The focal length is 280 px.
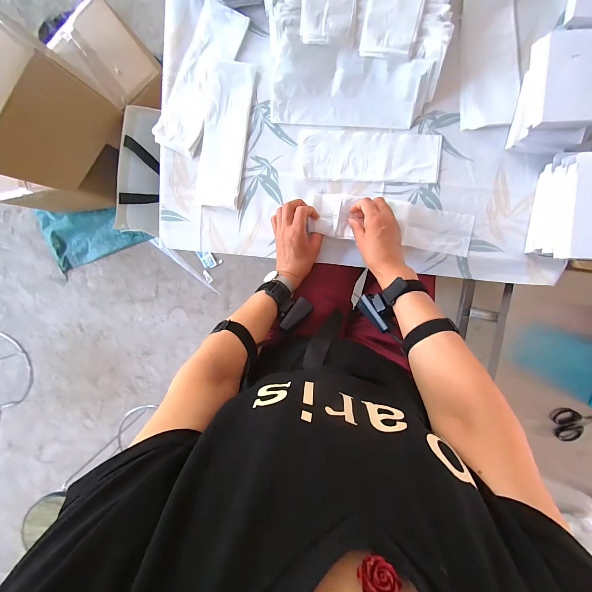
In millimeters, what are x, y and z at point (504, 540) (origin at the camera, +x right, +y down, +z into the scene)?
(146, 171, 198)

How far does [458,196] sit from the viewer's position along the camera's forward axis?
522mm

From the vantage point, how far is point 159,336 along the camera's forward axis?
117.1cm

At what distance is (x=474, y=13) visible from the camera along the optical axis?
482mm

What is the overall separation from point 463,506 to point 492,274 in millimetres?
450

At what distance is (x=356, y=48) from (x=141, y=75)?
0.695 meters

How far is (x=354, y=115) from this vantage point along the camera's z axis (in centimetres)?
52.1

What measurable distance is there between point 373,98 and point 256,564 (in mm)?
627

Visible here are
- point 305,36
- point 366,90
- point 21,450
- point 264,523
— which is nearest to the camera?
point 264,523

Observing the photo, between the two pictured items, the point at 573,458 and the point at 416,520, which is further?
the point at 573,458

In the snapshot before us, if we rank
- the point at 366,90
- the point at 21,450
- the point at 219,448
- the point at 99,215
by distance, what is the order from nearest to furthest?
the point at 219,448, the point at 366,90, the point at 99,215, the point at 21,450

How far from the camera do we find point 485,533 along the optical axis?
196 mm

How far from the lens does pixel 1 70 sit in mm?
609

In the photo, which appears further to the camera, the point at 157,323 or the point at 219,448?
the point at 157,323

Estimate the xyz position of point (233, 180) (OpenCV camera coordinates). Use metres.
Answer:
(-0.121, -0.224, 0.548)

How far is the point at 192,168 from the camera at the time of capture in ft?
1.830

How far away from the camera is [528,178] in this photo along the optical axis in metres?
0.510

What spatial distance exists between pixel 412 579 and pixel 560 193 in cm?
56.5

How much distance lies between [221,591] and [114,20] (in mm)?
1205

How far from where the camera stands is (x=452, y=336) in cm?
36.0

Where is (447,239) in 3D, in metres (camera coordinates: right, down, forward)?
(0.284, -0.105, 0.529)

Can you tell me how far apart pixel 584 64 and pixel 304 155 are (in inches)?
17.09
